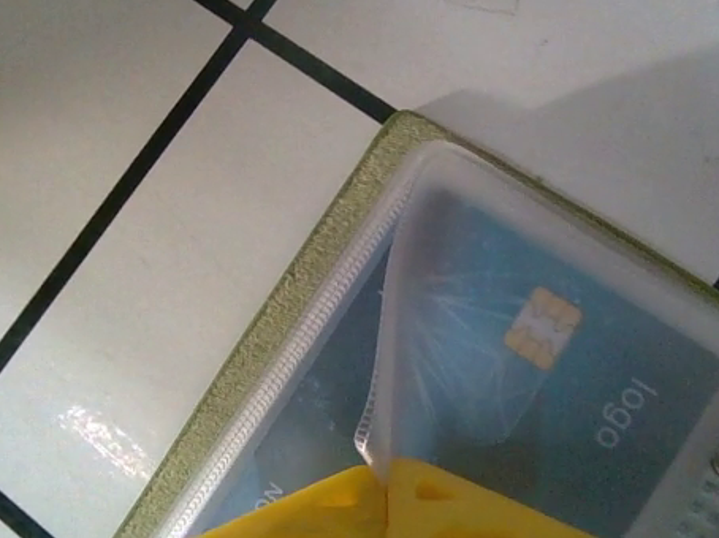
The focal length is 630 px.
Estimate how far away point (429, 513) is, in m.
0.074
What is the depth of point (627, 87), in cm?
11.2
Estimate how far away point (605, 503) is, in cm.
9.9
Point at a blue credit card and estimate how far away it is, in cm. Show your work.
Position in the image: (551, 393)
Edges: (401, 310), (665, 467)
Apparent span = √((665 − 401)² + (467 − 310)²) = 307 px
Real span ≈ 4.9 cm
Distance = focal length × real span / apparent span = 630 × 4.9 / 307 = 10.1 cm
